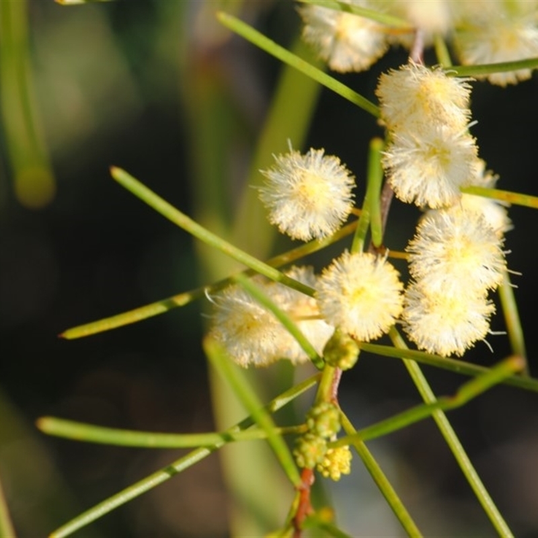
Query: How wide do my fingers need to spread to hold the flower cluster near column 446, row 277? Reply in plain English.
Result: A gripper closing on the flower cluster near column 446, row 277 needs an opening of about 8 mm.
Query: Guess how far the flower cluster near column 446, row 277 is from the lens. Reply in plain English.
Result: Seen from the camera, the flower cluster near column 446, row 277 lies at a depth of 113 mm.
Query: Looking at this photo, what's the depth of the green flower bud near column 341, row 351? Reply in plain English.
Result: The estimated depth of the green flower bud near column 341, row 351 from the camera is 105 mm.
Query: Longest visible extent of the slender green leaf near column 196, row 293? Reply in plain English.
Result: The length of the slender green leaf near column 196, row 293 is about 27 mm.
